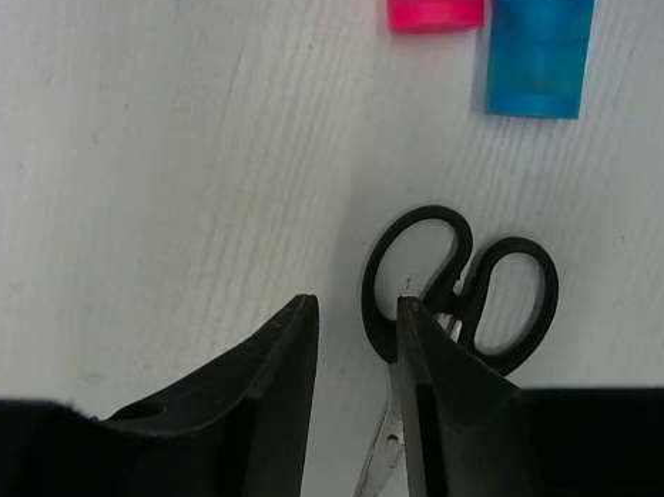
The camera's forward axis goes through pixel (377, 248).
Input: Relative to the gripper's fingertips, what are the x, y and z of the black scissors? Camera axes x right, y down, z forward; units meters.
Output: (0.033, 0.002, 0.024)
